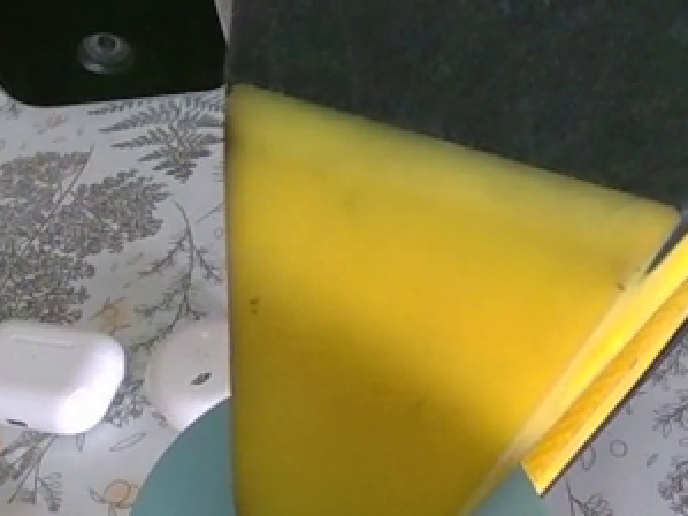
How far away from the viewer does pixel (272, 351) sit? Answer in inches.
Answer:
2.7 in from the camera.
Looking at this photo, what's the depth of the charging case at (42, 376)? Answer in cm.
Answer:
32.3 cm, roughly.
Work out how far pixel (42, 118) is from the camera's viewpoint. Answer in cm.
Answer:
It's roughly 48.9 cm from the lens.
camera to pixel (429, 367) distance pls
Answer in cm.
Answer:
Maybe 6.5 cm.
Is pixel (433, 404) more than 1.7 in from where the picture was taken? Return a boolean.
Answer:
true
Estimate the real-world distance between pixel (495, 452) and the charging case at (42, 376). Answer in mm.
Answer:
285 mm
